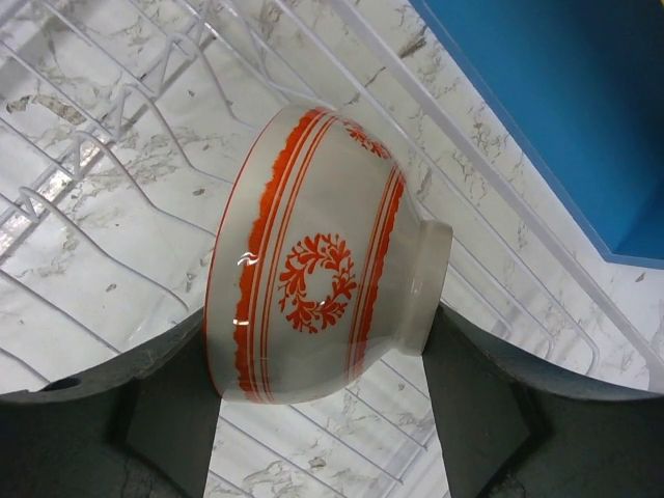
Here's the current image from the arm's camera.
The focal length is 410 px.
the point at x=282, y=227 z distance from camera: 10.4cm.
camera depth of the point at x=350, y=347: 11.6cm.
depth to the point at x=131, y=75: 23.4cm.
